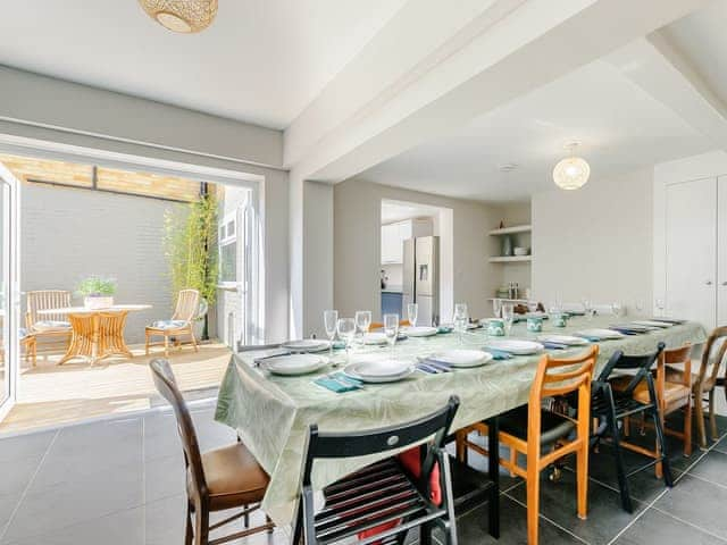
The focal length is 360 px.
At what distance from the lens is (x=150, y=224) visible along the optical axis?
19.5ft

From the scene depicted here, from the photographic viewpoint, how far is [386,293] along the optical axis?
720cm

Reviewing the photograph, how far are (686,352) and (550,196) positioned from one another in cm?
323

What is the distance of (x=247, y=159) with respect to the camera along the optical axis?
3.19 m

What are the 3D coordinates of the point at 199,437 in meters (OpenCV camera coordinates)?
(-1.15, 1.16, 2.50)

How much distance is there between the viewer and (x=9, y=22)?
1915 millimetres

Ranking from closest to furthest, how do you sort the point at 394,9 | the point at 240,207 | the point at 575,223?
the point at 394,9
the point at 240,207
the point at 575,223

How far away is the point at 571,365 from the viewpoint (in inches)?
63.5

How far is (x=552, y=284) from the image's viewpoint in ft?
16.1

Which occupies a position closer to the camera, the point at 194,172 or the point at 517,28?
the point at 517,28

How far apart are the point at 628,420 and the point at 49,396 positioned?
15.9 ft

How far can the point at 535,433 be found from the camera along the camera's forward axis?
149 centimetres

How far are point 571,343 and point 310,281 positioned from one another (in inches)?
84.8

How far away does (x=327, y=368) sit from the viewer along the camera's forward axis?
1547mm

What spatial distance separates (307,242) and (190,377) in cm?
208

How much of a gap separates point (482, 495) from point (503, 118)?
254 cm

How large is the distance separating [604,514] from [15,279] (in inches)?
172

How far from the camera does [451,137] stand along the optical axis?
313 centimetres

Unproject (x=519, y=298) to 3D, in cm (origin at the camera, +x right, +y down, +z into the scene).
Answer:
(255, 42, 582)

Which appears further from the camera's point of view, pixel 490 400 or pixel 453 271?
pixel 453 271

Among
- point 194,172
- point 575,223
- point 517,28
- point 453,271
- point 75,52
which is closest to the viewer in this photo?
point 517,28

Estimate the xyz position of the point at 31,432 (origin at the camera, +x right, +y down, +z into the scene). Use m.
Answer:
(-2.37, 1.14, 2.54)
